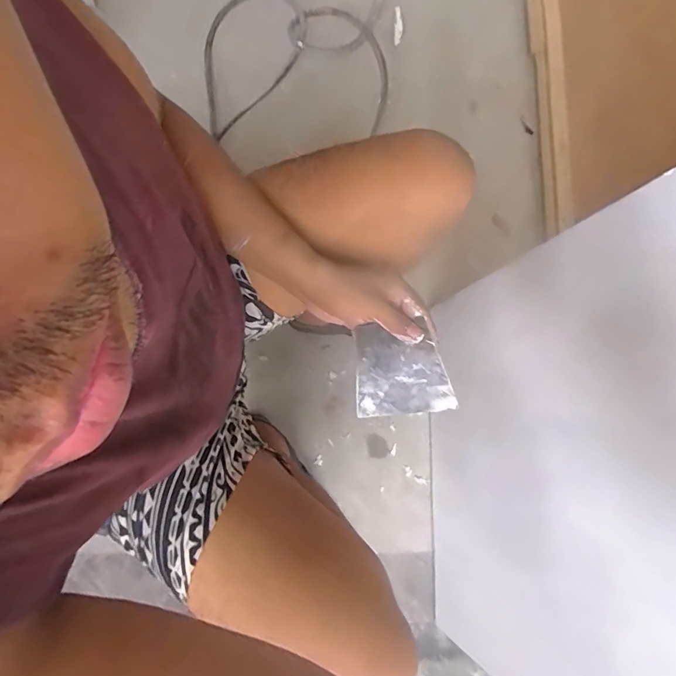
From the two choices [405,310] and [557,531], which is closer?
[405,310]

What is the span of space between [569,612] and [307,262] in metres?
0.49

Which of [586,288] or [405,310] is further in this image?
[586,288]

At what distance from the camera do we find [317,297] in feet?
1.47

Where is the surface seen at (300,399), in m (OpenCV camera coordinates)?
(-0.077, 0.125, 0.926)

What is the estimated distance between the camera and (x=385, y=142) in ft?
1.55

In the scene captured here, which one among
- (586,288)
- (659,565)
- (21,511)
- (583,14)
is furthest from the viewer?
(583,14)

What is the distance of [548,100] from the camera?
104.3cm

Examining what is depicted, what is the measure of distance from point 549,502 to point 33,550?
57.1 centimetres

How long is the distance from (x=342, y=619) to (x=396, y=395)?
0.23 metres

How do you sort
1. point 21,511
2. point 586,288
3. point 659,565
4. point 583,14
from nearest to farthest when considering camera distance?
point 21,511
point 659,565
point 586,288
point 583,14

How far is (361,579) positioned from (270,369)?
0.52m

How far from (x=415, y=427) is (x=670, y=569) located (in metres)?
0.50

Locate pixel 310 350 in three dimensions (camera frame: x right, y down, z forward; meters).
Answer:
(-0.057, 0.026, 0.937)

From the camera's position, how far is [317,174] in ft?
1.60

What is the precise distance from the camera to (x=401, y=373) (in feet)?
1.57

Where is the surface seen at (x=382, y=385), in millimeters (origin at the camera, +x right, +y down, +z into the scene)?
(48, 51, 490)

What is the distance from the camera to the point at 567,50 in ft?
3.35

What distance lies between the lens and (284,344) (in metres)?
0.94

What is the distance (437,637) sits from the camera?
813 mm

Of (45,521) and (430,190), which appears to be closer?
(45,521)

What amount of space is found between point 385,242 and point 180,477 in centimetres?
34.0

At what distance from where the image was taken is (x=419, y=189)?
46.5 cm
